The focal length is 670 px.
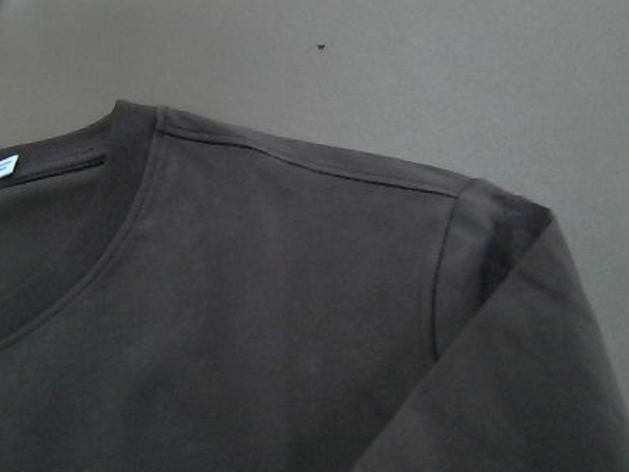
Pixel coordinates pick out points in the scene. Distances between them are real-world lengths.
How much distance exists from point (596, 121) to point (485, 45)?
6.0 cm

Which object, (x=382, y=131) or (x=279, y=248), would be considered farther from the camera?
(x=382, y=131)

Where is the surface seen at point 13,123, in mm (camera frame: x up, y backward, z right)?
(51, -296, -136)

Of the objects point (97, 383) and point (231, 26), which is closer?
point (97, 383)

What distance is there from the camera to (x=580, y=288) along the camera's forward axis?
23.9cm

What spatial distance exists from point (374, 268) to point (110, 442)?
0.362ft

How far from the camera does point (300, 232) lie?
25.8cm

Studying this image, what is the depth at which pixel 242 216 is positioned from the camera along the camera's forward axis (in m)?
0.263

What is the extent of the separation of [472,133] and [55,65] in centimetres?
19.6

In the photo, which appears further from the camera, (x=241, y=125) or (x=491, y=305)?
(x=241, y=125)

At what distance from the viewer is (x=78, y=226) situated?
10.46 inches

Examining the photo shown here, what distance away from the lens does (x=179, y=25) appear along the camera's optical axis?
12.60 inches

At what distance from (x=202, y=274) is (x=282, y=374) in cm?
5.1

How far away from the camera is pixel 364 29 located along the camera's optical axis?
0.311 metres

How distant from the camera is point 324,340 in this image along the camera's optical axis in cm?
23.6

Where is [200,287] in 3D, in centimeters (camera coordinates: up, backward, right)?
(-1.9, -24.9, -4.3)

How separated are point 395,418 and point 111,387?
98 millimetres

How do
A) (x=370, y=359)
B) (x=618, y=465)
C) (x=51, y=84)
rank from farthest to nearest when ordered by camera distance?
(x=51, y=84)
(x=370, y=359)
(x=618, y=465)

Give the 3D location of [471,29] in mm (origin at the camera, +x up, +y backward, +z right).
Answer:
(95, -306, 72)

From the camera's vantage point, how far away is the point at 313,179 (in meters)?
0.270

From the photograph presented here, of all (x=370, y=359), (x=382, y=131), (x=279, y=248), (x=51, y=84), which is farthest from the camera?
(x=51, y=84)

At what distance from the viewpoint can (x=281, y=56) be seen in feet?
1.002

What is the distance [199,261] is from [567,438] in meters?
0.141
